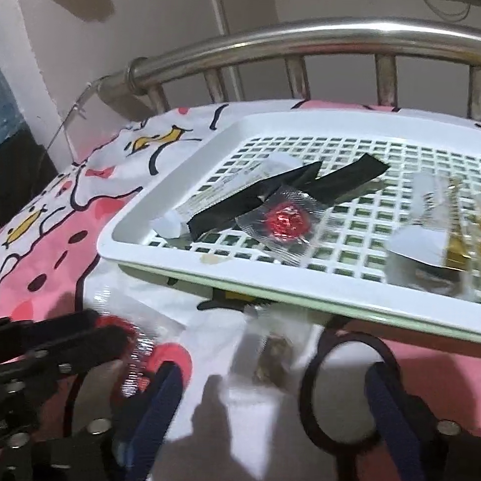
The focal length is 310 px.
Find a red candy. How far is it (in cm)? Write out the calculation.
Location: (285, 221)
Edge pixels: (268, 231), (306, 212)
Apparent span = √((306 − 268)² + (231 − 212)²) = 42 px
Physical span ≈ 2.5 cm
Depth = focal length × physical span ÷ apparent span = 310 × 2.5 ÷ 42 = 18.5 cm
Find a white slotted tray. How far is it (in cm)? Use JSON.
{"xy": [337, 141], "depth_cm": 28.2}
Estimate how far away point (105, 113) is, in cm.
50.8
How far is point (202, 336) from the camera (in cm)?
16.8
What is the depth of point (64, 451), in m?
0.06
